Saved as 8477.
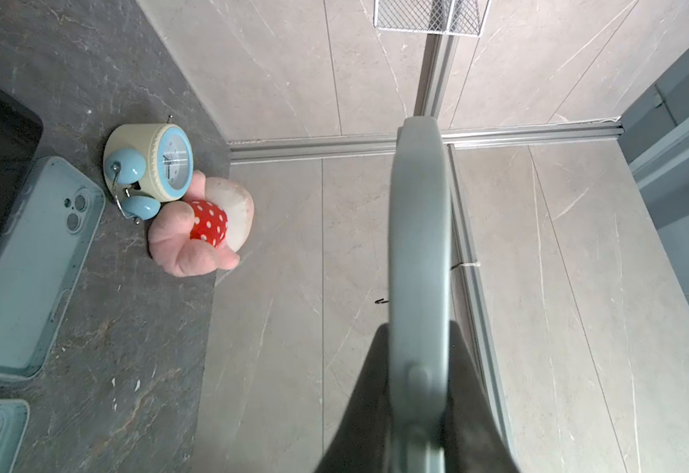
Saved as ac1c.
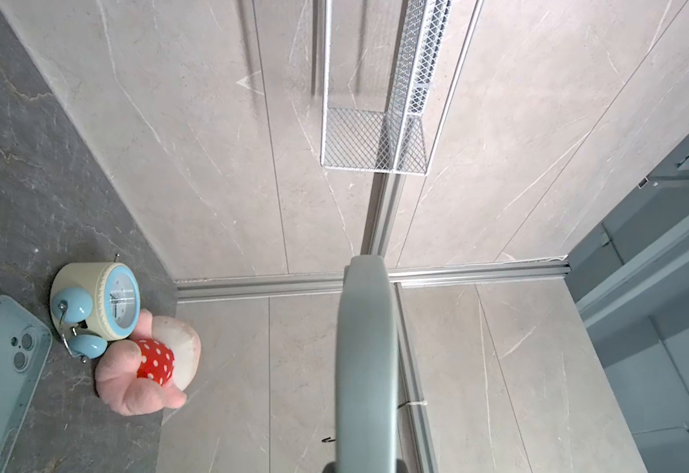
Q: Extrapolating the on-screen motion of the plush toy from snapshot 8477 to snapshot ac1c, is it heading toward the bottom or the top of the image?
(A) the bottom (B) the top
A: A
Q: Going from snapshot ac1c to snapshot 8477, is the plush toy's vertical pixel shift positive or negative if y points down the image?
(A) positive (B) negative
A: B
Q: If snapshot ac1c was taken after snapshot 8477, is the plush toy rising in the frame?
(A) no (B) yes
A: A
